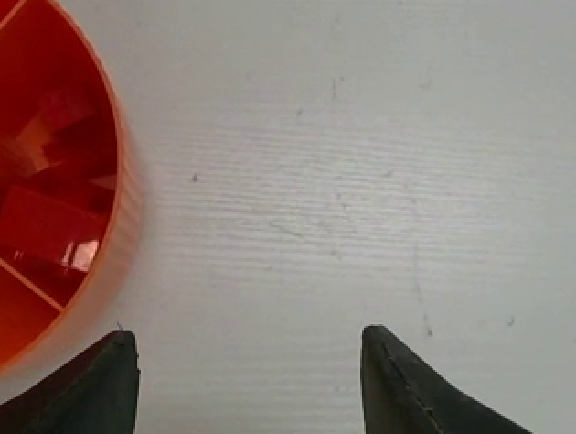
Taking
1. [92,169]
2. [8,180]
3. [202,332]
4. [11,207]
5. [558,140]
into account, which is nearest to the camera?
[11,207]

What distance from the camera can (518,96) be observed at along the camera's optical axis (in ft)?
1.11

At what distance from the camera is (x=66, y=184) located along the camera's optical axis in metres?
0.27

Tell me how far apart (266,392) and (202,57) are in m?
0.15

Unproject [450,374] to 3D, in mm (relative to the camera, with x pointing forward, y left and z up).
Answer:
(317, -72, -69)

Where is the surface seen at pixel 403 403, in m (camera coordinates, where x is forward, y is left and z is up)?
(0.100, -0.016, -0.026)

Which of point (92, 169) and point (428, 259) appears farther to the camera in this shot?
point (428, 259)

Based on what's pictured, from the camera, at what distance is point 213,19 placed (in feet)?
1.08

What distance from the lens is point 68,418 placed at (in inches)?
3.77

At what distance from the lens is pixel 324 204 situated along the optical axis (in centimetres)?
32.3

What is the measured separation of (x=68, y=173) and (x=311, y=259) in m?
0.11

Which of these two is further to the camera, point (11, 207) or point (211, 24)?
point (211, 24)

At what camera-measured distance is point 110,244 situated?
8.85 inches

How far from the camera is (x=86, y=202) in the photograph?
260 mm

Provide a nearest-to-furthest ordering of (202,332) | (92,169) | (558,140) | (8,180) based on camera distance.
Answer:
(8,180) → (92,169) → (202,332) → (558,140)

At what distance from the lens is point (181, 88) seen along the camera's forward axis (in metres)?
0.33

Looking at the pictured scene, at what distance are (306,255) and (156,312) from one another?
0.07 meters

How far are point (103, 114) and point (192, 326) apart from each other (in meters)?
0.10

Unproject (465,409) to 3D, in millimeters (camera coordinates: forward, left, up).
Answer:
(98, -24, -26)

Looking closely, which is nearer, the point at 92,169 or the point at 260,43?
the point at 92,169

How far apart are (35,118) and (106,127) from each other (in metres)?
0.03

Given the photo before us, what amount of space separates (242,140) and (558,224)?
0.15m

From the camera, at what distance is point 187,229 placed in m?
0.32
